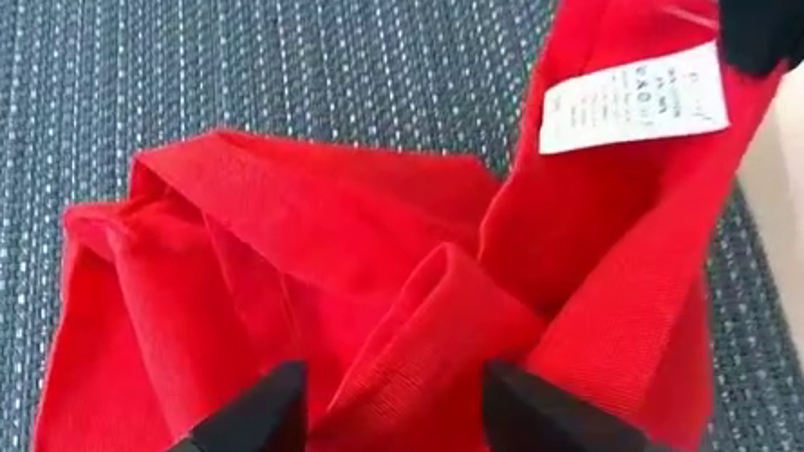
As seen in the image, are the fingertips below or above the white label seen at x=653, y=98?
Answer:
below
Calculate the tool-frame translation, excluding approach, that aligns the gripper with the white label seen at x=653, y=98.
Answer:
right: 0.062 m, then up: 0.050 m
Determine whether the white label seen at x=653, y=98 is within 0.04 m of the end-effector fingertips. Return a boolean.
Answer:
false
